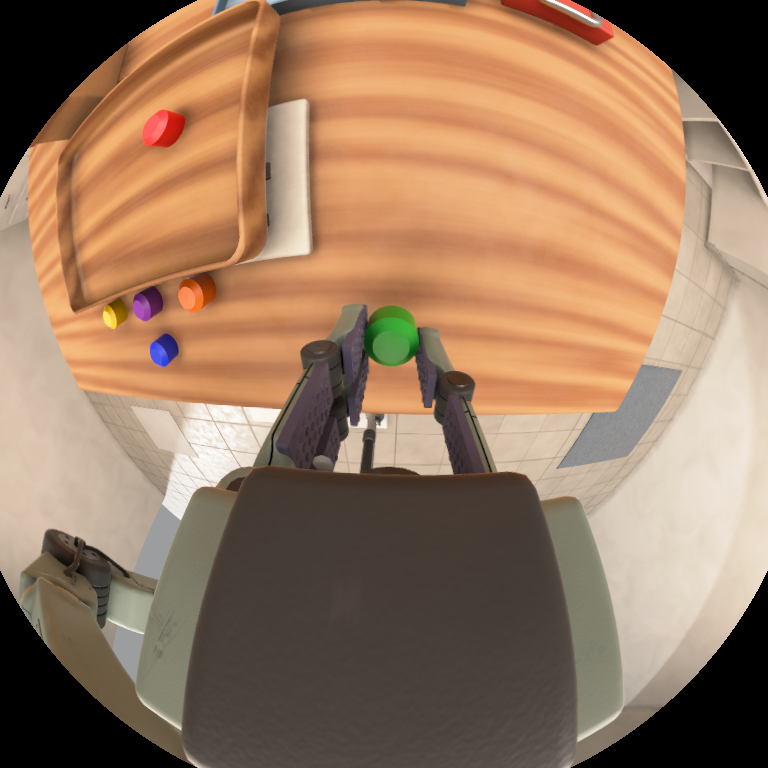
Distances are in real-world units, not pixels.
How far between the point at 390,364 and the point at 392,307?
0.03 meters

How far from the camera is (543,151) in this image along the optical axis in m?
0.10

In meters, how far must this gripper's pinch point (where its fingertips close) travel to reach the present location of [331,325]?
0.07

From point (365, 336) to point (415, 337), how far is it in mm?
25

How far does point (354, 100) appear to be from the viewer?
0.09m

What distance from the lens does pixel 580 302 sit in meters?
0.16

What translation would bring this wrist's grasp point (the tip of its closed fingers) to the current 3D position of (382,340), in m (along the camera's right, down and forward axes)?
(-0.004, -0.007, -0.009)

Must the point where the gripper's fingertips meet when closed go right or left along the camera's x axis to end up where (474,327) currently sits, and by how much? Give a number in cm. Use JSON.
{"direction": "right", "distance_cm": 6.3}

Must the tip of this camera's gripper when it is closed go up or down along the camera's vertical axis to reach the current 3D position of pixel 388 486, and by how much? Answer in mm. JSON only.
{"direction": "down", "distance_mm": 24}

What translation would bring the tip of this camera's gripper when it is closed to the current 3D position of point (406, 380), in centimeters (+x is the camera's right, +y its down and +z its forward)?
(1.5, 1.1, 7.8)

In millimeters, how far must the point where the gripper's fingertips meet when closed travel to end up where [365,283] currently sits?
64

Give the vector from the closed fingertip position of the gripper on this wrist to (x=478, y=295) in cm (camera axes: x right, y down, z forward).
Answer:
(6.2, -4.7, 3.2)

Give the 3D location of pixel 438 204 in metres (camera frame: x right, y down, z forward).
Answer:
(0.034, -0.110, 0.129)

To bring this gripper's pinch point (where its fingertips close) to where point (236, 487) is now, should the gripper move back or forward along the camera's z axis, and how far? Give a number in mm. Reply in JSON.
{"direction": "back", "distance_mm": 88}

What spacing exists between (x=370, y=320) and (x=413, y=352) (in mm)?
28

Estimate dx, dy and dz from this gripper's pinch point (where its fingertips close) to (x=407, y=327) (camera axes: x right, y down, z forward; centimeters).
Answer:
(0.8, -1.3, -1.1)

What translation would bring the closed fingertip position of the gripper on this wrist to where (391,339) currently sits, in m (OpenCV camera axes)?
(0.000, -0.007, -0.010)

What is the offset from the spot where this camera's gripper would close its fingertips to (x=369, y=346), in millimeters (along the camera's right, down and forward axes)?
(-11, -4, -6)

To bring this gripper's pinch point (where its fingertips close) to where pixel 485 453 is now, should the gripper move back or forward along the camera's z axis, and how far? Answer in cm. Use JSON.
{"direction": "back", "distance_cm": 6.1}

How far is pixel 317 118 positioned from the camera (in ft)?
0.31
